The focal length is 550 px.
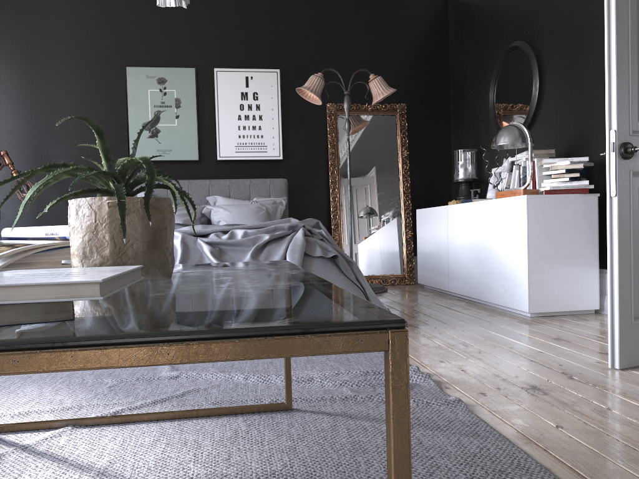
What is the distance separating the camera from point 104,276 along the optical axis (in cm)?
71

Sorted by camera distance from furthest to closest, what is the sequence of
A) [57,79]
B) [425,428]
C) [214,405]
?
[57,79]
[214,405]
[425,428]

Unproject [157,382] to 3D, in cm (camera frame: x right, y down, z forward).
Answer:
(-74, 60, 252)

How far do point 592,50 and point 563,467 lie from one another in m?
3.65

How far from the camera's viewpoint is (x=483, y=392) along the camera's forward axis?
2.23m

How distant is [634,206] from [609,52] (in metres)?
0.70

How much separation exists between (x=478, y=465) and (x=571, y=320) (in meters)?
2.67

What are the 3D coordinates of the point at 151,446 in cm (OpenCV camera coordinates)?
(-53, 62, 175)

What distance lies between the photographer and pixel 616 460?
156 centimetres

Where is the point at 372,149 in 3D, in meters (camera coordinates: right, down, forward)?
(0.64, -1.22, 6.66)

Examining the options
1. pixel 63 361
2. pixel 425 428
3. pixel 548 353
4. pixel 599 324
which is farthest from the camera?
pixel 599 324

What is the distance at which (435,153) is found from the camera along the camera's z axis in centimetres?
685

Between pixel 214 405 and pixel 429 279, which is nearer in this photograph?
pixel 214 405

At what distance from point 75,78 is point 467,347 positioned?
210 inches

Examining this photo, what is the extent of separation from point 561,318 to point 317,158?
3.57m

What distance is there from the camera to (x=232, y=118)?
21.0ft

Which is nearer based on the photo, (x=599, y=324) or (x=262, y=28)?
(x=599, y=324)

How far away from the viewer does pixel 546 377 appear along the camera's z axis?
243 cm

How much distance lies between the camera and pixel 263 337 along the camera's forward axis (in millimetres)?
609

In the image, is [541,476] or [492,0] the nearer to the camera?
[541,476]

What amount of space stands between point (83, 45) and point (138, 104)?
2.87 ft

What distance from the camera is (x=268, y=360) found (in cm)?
287

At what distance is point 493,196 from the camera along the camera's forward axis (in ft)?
16.7
